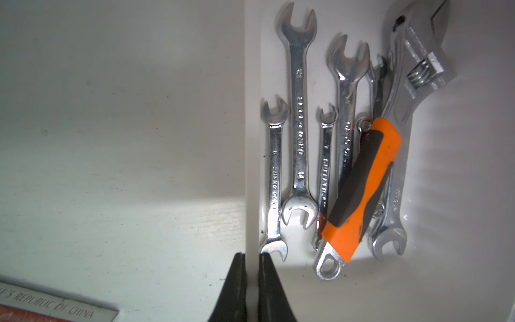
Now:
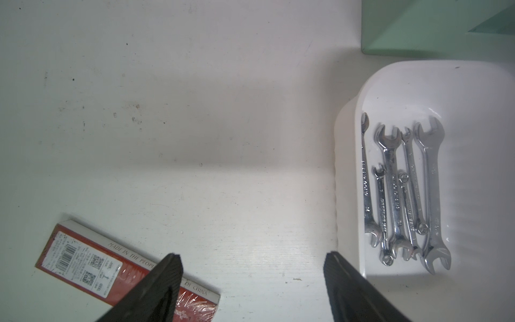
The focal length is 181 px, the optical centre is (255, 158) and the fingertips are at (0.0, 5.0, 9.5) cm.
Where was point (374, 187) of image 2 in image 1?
[316, 142]
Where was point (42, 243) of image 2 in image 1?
out of view
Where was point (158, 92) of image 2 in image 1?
out of view
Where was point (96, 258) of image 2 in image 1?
out of view
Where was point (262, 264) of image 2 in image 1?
[173, 267]
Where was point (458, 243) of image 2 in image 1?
[417, 223]
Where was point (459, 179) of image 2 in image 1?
[438, 130]
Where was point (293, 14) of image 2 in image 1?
out of view
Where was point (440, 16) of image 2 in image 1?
out of view
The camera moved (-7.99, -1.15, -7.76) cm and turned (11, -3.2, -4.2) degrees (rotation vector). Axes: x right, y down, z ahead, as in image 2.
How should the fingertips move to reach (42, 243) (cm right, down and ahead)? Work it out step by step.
Same point in image 1: out of view, so can't triangulate
Depth ~ 20.4 cm
Right of the camera ~ -24.2 cm
Down from the camera ~ 9.0 cm
Offset = (right, down, depth) - fingertips = (-24.2, 9.0, 20.4) - (0.0, 5.0, 9.5) = (-24.2, 4.0, 10.9) cm
Between the fingers? no
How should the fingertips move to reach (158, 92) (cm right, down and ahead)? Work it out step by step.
Same point in image 1: out of view, so can't triangulate
Depth ~ 21.4 cm
Right of the camera ~ -11.4 cm
Down from the camera ~ -7.4 cm
Offset = (right, down, depth) - fingertips = (-11.4, -7.4, 21.4) - (0.0, 5.0, 9.5) = (-11.4, -12.4, 11.9) cm
Between the fingers? no
